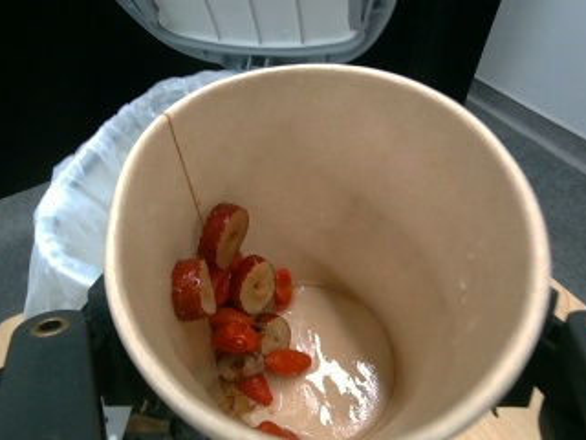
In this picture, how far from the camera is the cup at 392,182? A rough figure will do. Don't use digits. one hundred seventeen millimetres
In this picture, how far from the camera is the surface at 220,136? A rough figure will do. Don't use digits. one hundred five millimetres
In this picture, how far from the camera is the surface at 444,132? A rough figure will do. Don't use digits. ninety-one millimetres
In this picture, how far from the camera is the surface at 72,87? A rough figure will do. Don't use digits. one thousand one hundred fifty-five millimetres
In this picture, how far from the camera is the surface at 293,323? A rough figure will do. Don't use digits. one hundred sixty-four millimetres
